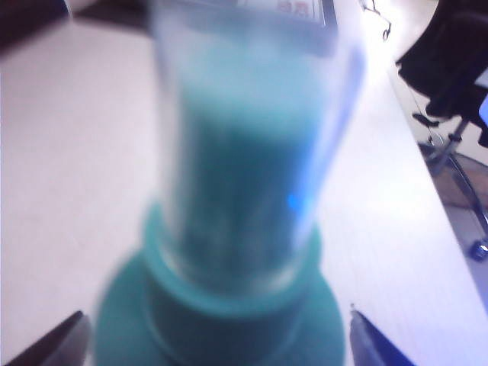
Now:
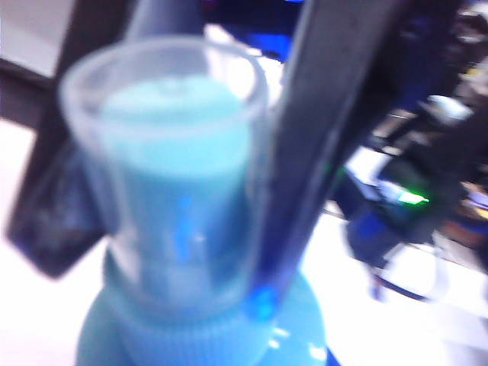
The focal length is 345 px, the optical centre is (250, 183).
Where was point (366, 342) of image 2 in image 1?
out of view
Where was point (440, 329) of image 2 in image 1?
out of view
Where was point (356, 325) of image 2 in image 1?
out of view
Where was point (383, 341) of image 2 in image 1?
out of view
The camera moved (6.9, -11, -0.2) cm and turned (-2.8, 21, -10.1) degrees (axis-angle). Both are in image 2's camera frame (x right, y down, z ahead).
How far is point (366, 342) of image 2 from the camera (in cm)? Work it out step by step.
Match in image 1: out of view, so can't triangulate
Depth by eye ≈ 33.8 cm
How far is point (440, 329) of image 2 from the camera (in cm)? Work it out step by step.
Match in image 1: out of view, so can't triangulate
Depth by eye ≈ 41.2 cm
